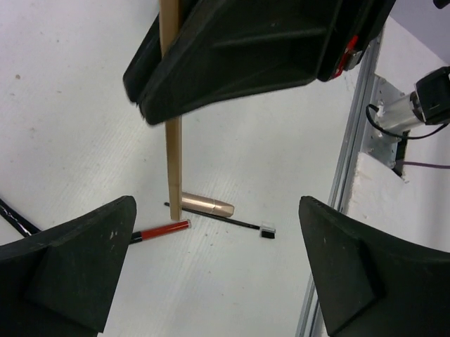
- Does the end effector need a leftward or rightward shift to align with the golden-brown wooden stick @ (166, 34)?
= left
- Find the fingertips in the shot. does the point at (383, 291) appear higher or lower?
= lower
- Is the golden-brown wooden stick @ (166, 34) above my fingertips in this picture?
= yes
